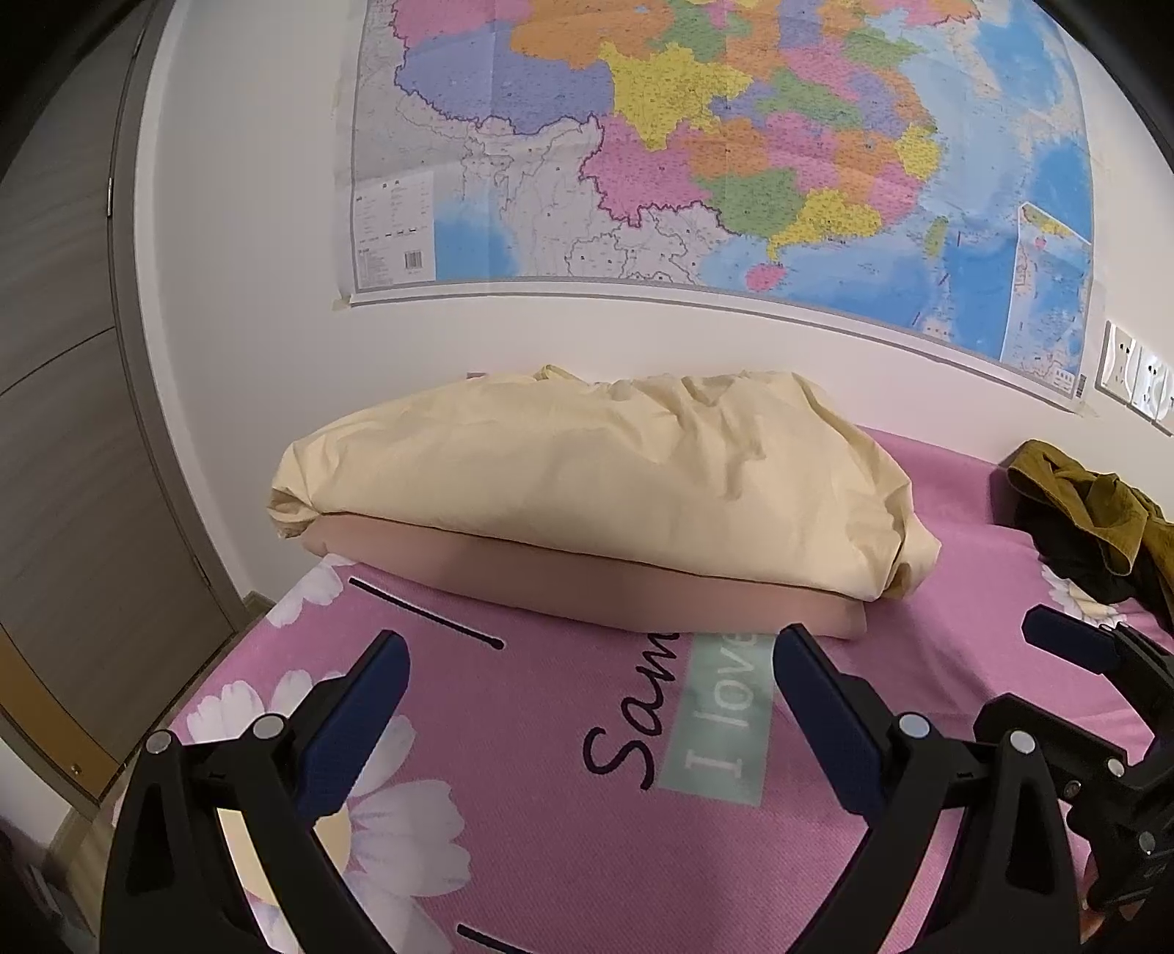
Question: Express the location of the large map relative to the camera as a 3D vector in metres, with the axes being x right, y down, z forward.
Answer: [0.133, -0.318, 0.306]

